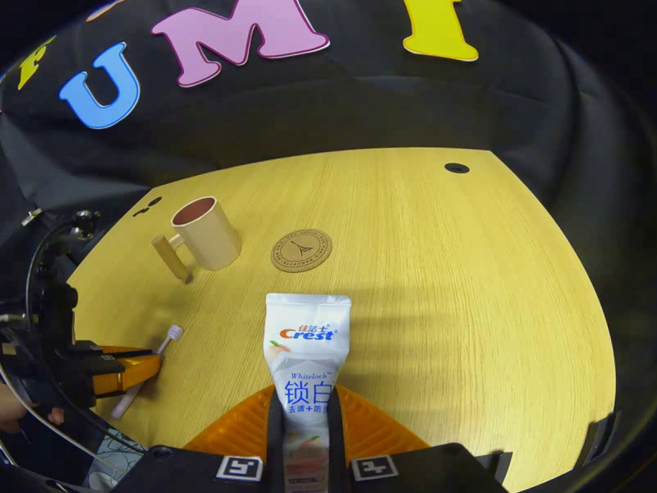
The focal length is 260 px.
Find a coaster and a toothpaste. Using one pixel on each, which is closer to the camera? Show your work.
Coaster: at (301, 250), depth ≈ 38.2 cm
Toothpaste: at (305, 358), depth ≈ 12.8 cm
Comparison: 12.8 < 38.2
Closer to the camera: toothpaste
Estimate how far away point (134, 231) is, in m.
0.63
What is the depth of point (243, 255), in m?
0.41
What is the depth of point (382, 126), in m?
0.51
